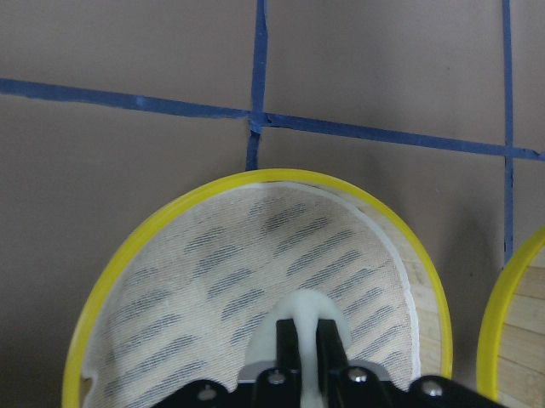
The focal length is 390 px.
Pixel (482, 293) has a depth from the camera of 0.34 m.
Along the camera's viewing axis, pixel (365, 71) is 0.31 m out.
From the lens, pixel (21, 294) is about 0.23 m away.
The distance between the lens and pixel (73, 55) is 0.25 m.
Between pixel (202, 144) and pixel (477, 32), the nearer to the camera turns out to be pixel (202, 144).
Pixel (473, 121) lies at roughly 0.35 m from the camera.
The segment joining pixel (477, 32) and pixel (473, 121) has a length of 0.08 m.
